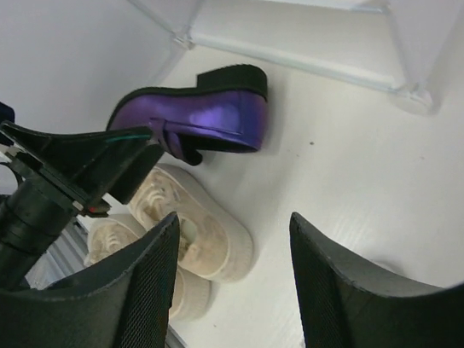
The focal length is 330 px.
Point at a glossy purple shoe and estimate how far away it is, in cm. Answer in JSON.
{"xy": [219, 115], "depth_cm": 41.9}
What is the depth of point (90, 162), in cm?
28.9
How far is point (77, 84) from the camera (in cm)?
54.4
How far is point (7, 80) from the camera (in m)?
0.49
